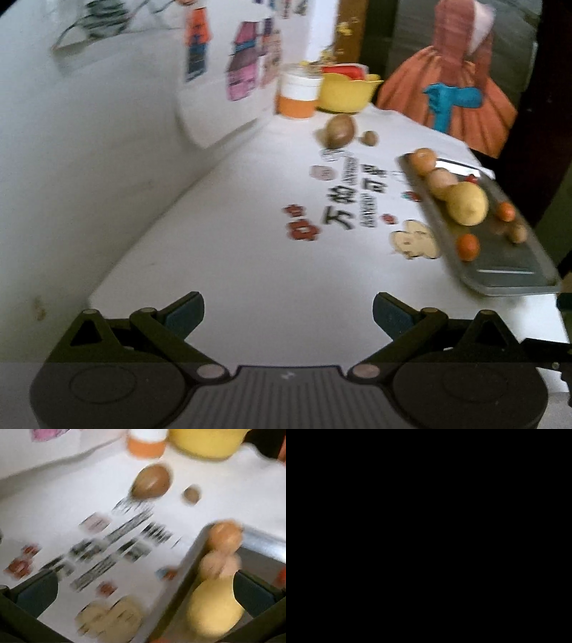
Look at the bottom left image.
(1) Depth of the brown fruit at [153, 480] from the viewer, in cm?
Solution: 41.8 centimetres
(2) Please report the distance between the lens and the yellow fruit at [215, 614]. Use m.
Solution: 0.235 metres
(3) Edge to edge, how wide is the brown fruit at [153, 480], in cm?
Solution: 7.0 centimetres
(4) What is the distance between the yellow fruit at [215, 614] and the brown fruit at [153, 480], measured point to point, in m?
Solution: 0.237 metres
